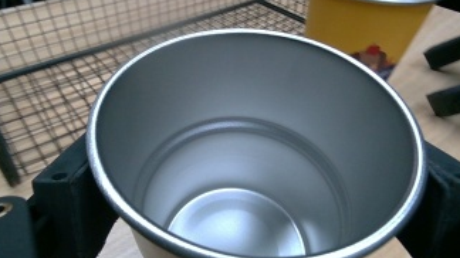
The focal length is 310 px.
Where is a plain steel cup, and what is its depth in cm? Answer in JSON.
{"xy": [256, 146], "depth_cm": 11.2}
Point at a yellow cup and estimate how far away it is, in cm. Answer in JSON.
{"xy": [351, 4], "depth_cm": 18.2}
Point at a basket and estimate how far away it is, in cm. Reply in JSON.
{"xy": [30, 55], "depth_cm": 32.8}
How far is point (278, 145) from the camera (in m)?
0.11
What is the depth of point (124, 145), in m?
0.08
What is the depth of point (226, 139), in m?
0.11
